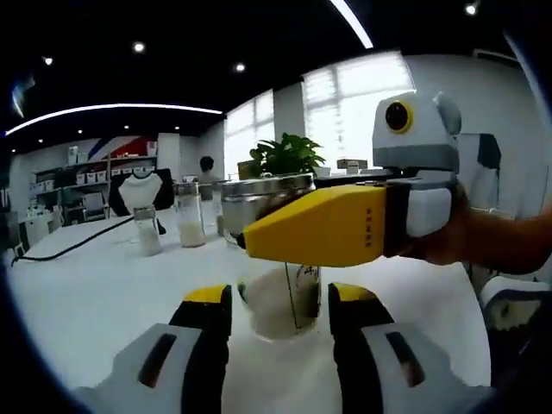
Of point (147, 309) and point (228, 280), the one sitting further away is point (228, 280).
The camera is separated from point (356, 135) by 213.2 cm.
Of point (280, 285) and point (320, 316), nearest the camera position is point (280, 285).
Point (151, 144) and point (228, 280) sit about 521.4 cm from each other.
